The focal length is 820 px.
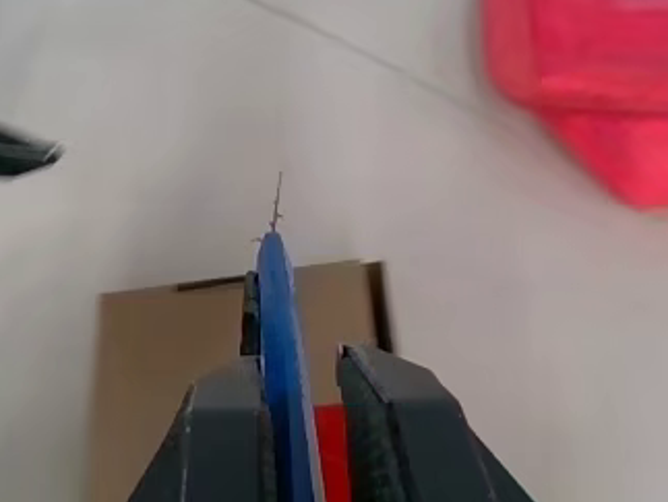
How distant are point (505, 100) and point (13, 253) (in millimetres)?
241

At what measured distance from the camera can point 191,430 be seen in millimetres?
72

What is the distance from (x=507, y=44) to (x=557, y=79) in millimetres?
51

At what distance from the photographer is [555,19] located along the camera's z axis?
0.392m

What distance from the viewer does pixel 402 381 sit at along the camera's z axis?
82 millimetres

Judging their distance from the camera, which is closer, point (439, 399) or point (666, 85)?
point (439, 399)

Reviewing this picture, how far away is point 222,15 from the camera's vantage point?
1.539ft

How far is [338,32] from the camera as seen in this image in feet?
1.474

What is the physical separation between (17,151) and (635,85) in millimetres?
246

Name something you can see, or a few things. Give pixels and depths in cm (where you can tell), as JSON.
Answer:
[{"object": "cutter", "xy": [284, 366], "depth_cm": 9.5}, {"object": "box", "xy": [145, 408]}]

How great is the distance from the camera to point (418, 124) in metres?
0.395

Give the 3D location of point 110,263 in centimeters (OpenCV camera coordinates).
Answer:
(-9.9, 0.5, 35.5)

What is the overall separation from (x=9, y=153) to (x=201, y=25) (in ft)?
0.825

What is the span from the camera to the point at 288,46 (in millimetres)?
446

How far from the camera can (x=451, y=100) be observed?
1.329 feet

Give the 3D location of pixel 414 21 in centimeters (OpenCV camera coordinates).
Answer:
(4.2, -12.2, 44.8)
